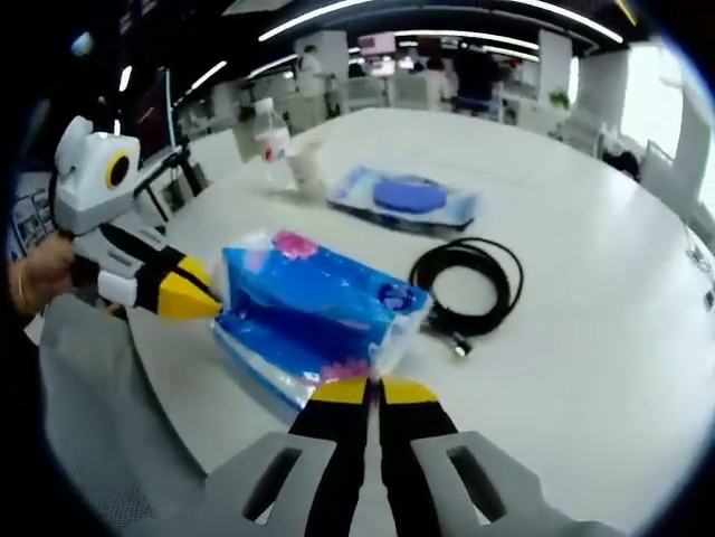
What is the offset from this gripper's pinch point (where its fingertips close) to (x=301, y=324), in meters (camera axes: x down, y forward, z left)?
(-0.024, 0.007, 0.051)

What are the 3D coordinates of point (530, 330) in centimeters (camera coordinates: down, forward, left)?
(5.4, 18.0, -15.1)

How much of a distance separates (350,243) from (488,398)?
22.0cm

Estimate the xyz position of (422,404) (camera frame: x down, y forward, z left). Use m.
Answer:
(0.052, 0.082, -0.021)

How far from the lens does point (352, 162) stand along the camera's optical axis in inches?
17.78

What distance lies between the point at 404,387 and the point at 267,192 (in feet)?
1.401

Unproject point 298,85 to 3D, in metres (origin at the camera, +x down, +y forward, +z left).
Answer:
(-2.714, 2.543, 1.011)

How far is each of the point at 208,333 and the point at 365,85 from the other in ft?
10.544

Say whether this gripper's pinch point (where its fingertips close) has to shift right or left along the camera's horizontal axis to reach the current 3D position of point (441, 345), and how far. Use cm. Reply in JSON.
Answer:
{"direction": "right", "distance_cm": 5.0}

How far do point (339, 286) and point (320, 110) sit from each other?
12.037 feet

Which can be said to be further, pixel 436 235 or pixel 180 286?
pixel 436 235

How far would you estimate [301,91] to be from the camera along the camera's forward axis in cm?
261.5

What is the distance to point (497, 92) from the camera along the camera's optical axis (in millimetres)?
1703

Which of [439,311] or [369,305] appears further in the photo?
[439,311]

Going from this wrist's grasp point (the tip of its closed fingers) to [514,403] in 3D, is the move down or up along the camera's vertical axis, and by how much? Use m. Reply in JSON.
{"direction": "down", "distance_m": 0.048}

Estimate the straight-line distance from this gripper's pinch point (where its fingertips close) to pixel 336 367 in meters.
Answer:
0.029

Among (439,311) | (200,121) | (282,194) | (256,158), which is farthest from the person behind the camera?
(200,121)

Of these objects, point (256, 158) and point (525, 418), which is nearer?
point (525, 418)

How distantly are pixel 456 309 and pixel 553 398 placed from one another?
0.420 ft

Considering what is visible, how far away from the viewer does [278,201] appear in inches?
14.81

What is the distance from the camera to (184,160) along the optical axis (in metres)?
0.534

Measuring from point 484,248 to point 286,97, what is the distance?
4.339 meters

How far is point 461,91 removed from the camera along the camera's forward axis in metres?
1.819

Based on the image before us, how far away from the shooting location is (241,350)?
0.136 m

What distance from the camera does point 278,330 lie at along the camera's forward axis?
14.1cm

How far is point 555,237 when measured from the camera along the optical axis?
0.256 m

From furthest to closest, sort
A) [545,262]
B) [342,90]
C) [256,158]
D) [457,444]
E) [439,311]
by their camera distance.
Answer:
[342,90], [256,158], [545,262], [439,311], [457,444]
